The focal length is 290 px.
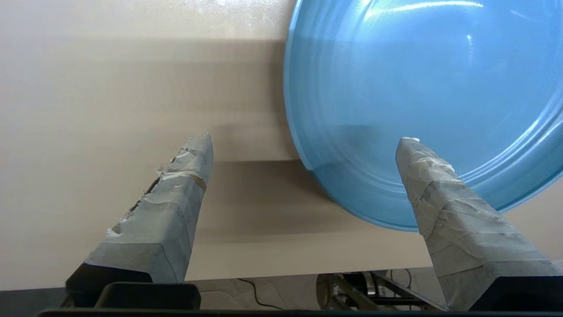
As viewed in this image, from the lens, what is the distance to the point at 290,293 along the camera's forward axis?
154.8 centimetres

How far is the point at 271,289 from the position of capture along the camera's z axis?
1518mm

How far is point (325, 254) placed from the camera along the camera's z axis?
0.241 m

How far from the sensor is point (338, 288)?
32.07 inches

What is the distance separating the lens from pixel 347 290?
772 millimetres

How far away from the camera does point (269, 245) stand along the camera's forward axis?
0.233 m
